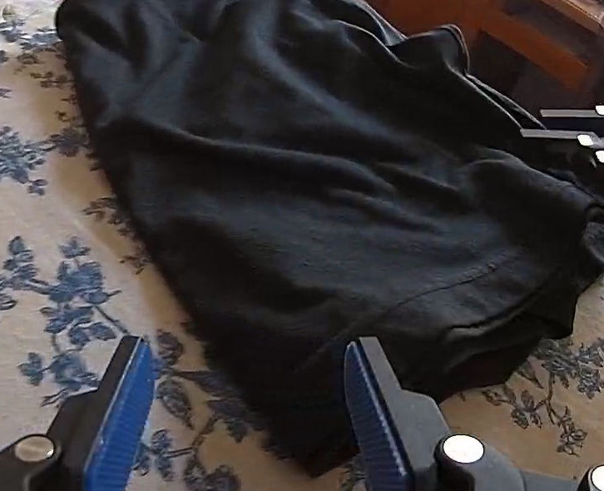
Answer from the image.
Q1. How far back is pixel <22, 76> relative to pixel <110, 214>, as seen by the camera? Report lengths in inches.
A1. Around 2.2 inches deeper.

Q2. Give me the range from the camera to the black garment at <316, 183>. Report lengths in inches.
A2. Around 9.6 inches.

